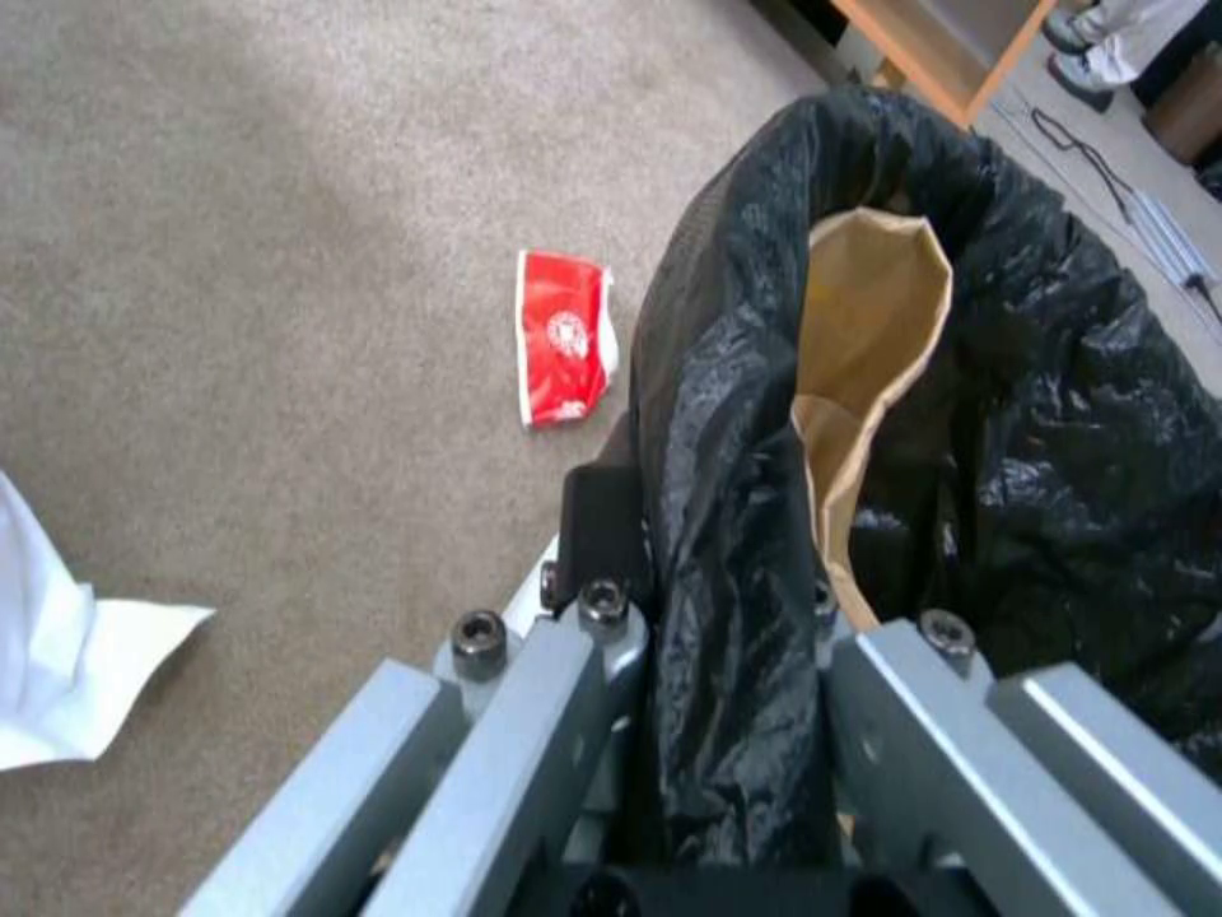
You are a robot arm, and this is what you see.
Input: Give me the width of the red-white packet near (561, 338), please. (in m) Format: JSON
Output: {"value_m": 0.095}
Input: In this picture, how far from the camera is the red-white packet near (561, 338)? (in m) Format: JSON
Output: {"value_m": 0.610}
